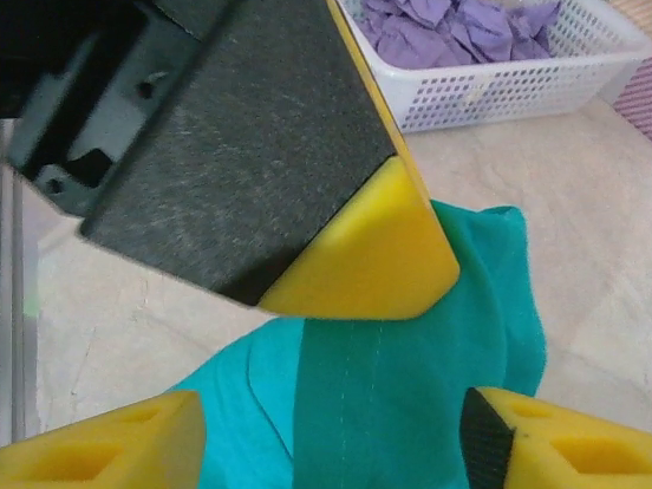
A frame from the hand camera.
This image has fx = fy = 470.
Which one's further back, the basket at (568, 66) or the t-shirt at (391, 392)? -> The basket.
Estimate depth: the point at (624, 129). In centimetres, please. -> 59 centimetres.
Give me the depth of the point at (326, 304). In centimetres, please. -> 8 centimetres.
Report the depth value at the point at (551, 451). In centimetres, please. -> 7 centimetres.
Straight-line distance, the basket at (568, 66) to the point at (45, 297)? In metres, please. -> 0.54 metres.
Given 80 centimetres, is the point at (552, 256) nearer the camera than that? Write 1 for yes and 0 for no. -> 1
